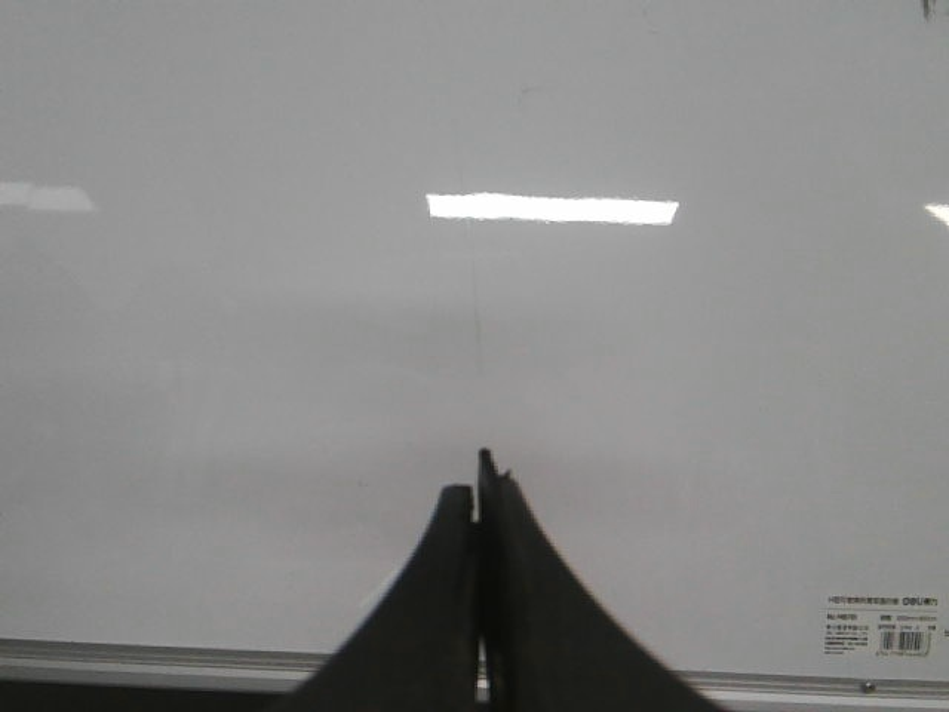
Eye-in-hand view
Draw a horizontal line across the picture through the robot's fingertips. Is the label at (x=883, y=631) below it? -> yes
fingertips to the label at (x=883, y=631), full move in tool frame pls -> 18.1 cm to the right, 16.8 cm down and 16.7 cm forward
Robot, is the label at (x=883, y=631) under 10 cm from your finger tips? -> no
